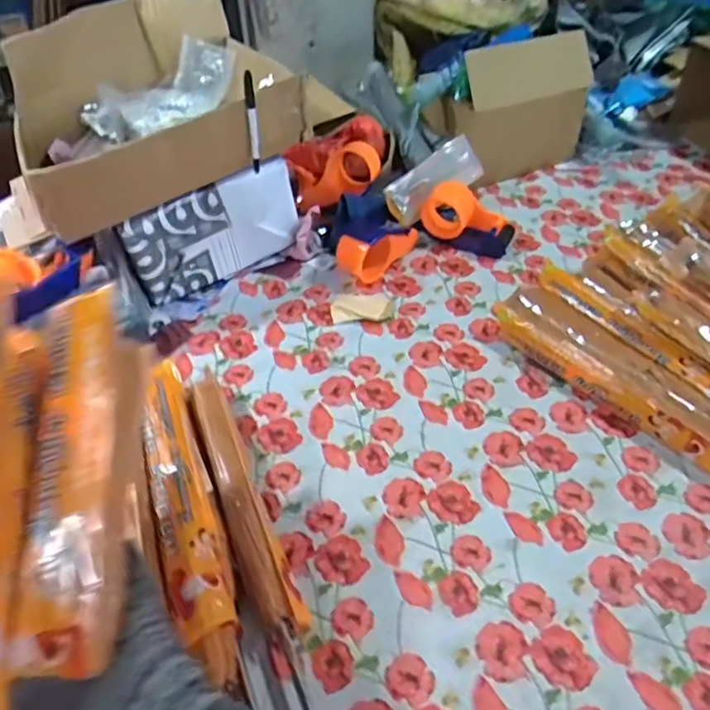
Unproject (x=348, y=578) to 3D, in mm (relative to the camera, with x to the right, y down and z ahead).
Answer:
(-6, 215, 580)

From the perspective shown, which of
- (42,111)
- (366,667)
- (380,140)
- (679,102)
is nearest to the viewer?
(366,667)

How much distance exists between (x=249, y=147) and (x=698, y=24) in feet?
3.186

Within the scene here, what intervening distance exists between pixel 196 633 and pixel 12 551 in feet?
0.674

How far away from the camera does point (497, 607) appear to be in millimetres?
555

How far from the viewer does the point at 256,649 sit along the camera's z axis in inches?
21.22

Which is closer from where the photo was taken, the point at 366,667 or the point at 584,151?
the point at 366,667

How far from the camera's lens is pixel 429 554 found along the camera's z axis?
1.956ft

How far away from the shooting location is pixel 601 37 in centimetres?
117.6

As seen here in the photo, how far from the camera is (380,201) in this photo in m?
1.003

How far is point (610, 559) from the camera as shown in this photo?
0.590 m

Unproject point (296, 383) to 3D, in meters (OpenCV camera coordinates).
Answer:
(-0.075, 0.036, 0.771)

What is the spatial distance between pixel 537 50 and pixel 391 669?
106.7 centimetres

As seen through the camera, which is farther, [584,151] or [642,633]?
[584,151]

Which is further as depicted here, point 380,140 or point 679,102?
point 679,102

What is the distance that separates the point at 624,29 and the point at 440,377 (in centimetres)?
93.4

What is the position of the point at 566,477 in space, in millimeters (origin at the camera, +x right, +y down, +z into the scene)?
(230, 133, 654)

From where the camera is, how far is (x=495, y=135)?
49.01 inches

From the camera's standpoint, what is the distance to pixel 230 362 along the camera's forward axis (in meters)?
0.806

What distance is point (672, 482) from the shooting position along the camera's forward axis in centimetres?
65.0

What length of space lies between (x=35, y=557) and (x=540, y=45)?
115.5 cm

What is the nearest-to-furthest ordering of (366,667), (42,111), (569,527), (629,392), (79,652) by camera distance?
(79,652) < (366,667) < (569,527) < (629,392) < (42,111)

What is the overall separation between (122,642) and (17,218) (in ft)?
2.256
